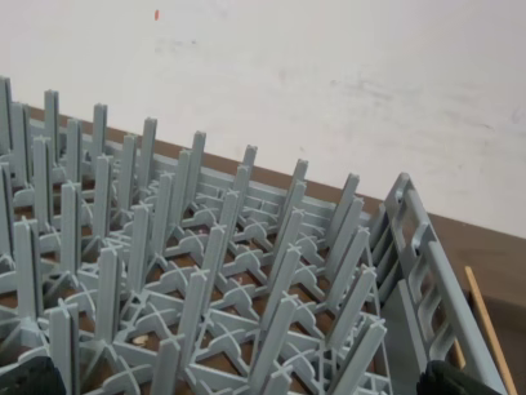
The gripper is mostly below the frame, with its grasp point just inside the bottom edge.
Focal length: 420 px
Prompt: Is the big grey plastic dish rack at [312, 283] to your left, gripper-wise?
Response: No

